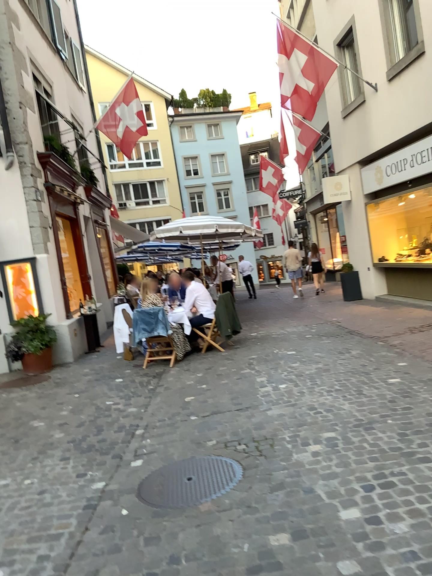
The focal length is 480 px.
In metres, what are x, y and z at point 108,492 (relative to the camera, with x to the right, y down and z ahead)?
(-0.72, 1.43, 3.24)

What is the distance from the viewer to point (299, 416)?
4062 mm

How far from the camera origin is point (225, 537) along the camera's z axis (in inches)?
98.1

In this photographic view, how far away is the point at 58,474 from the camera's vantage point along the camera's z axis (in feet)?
11.8

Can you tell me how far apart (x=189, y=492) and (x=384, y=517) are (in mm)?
1205

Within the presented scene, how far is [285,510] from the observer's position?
2650mm

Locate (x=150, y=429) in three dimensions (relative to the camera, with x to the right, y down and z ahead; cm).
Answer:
(-59, 135, 438)

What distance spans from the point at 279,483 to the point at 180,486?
2.16ft

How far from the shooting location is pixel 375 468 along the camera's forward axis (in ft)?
9.71

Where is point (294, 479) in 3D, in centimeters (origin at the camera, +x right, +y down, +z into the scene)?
(50, 123, 299)

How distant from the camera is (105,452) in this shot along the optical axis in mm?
3951

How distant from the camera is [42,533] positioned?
2814 millimetres

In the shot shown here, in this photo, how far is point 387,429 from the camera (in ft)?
11.5

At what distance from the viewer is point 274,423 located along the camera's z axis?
402 centimetres
